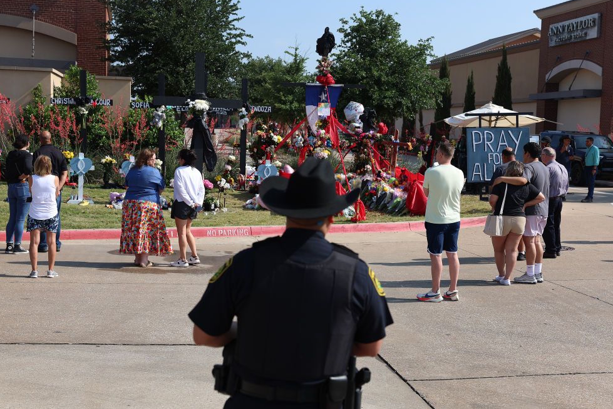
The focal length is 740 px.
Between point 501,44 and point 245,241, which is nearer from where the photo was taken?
point 245,241

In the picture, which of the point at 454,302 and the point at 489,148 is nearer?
the point at 454,302

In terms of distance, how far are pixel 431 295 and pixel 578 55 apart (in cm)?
3420

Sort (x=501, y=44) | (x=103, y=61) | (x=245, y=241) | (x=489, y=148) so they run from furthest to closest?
(x=501, y=44) → (x=103, y=61) → (x=489, y=148) → (x=245, y=241)

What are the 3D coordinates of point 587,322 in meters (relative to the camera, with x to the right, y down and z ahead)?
(2.90, 1.22, 7.65)

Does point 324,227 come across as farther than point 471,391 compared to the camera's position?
No

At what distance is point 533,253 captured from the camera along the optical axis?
374 inches

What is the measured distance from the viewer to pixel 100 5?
1351 inches

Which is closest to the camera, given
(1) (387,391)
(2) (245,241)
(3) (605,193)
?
(1) (387,391)

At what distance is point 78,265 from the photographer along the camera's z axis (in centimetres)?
1048

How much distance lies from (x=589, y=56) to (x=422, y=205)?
25.8 meters

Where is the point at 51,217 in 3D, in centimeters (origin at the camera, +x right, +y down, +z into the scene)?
(-323, 17, 933)

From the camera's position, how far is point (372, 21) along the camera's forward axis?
39.6 meters

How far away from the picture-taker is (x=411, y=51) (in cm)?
3993

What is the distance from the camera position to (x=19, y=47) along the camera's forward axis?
34.2m

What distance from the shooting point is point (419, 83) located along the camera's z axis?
133 feet

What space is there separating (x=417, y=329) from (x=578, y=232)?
8579 millimetres

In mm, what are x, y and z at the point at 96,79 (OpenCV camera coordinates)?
(-6718, -3991, 23674)

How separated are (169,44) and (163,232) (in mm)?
25249

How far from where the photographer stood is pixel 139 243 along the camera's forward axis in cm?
1008

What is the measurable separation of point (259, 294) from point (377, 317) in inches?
19.2

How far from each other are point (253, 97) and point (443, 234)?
4719 cm

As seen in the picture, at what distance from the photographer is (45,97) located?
22.0 metres
